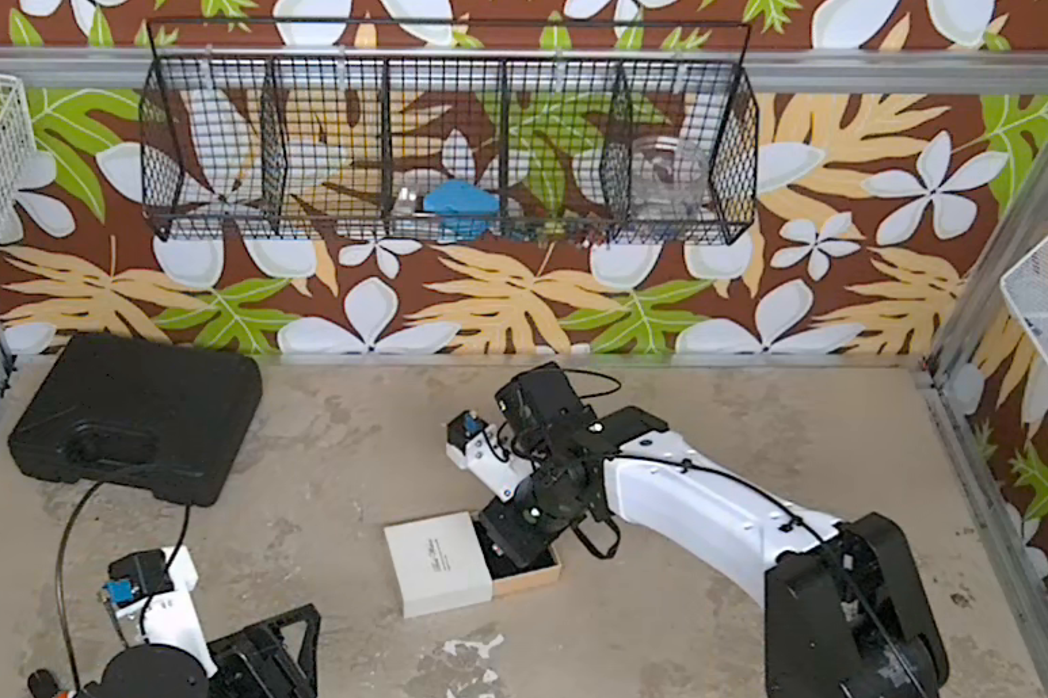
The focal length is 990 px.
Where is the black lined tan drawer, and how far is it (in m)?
(541, 568), 1.008 m
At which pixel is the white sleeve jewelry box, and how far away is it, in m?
(438, 561), 1.007 m
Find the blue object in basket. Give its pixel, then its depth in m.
(462, 208), 0.956 m
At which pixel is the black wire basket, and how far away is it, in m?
(326, 128), 0.996 m
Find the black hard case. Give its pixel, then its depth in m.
(136, 411), 1.125 m
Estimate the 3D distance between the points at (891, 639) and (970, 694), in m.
0.44
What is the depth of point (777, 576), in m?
0.59
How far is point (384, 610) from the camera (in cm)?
100.8
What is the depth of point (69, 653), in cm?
51.0
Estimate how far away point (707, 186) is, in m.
1.01
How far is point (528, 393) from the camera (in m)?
0.83
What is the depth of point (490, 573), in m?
0.99
